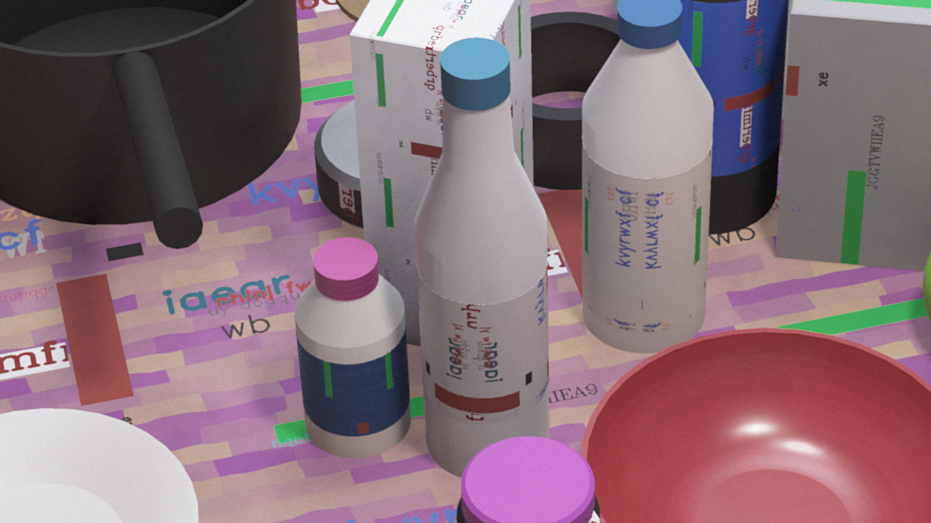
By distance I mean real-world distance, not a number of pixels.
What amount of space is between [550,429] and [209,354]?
0.593 ft

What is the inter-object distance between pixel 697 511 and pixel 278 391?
221 mm

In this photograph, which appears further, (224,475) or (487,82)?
(224,475)

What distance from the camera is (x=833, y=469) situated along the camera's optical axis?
1.272m

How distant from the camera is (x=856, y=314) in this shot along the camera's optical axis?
1.360 meters

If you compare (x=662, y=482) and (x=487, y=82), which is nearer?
(x=487, y=82)

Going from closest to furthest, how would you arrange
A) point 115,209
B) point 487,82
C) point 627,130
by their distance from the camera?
point 487,82
point 627,130
point 115,209

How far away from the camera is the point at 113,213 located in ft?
4.671

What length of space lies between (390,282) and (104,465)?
0.168m

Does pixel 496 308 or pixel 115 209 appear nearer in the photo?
pixel 496 308

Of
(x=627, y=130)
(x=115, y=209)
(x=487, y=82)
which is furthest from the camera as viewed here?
(x=115, y=209)

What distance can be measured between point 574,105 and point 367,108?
0.856 feet

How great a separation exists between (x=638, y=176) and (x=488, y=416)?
13.4 centimetres

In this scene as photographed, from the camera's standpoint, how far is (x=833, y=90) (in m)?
1.315

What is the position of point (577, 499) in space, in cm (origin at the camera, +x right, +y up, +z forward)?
(4.6, -9.9, 110.9)

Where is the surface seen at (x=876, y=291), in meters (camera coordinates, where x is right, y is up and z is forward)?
(0.210, -0.015, 1.372)

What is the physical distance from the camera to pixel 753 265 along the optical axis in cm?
139.0

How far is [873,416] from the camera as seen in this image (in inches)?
50.14

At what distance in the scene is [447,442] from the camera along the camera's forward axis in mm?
1271

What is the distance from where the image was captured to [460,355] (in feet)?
4.027

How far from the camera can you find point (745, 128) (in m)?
1.366

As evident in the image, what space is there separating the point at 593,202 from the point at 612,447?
12.3 centimetres

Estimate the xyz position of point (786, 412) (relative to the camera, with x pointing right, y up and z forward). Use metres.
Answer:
(0.154, -0.073, 1.288)
